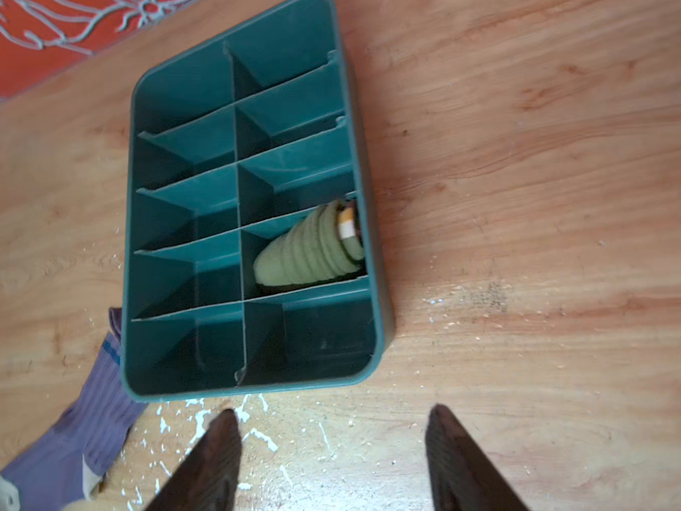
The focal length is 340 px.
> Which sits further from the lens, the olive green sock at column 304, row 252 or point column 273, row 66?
point column 273, row 66
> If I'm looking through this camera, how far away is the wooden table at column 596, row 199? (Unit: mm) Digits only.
262
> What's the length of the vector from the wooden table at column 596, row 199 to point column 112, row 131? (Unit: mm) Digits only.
592
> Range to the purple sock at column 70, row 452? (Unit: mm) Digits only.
404
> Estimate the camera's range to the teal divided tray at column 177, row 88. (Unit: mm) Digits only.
357
